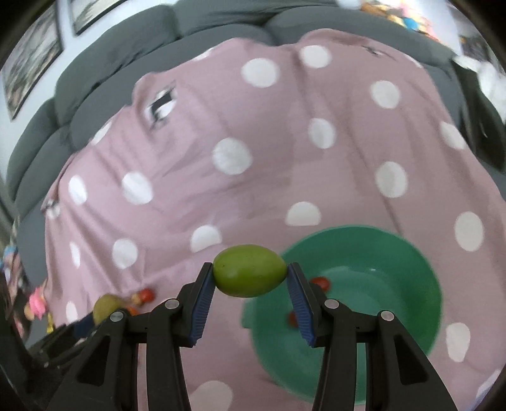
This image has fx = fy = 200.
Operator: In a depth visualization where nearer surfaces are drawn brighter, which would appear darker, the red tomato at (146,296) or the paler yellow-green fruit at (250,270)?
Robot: The red tomato
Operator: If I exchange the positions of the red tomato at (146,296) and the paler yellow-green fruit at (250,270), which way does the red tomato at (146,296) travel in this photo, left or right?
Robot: Right
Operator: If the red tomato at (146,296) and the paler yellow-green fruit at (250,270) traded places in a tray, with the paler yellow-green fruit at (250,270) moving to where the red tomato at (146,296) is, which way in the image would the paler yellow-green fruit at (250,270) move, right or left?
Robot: Left
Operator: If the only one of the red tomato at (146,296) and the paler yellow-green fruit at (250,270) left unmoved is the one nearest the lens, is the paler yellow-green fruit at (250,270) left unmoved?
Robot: Yes
